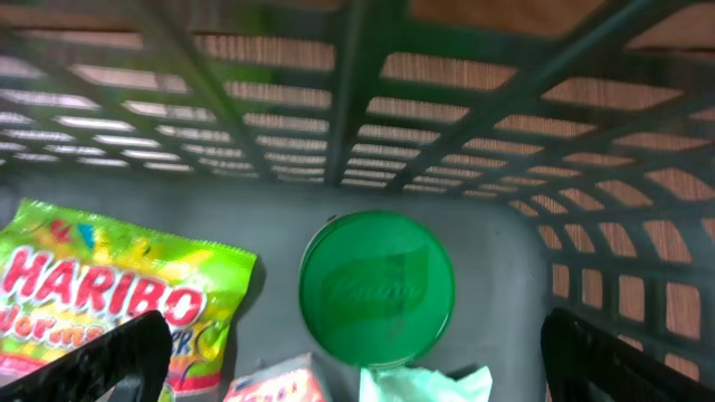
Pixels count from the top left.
### Rebuilding this photo as paper cutout layers, should the pale green-white wrapper be placed in front of the round green lid?
no

### If both were the same real size, which would look bigger in the photo: the round green lid or the pale green-white wrapper?
the round green lid

### Which of the pale green-white wrapper or the round green lid would a wiper moving downward from the image's top border reach sooner?
the round green lid

### When a scanner sweeps this picture from top to bottom, does it reach the pale green-white wrapper later than the round green lid?
yes

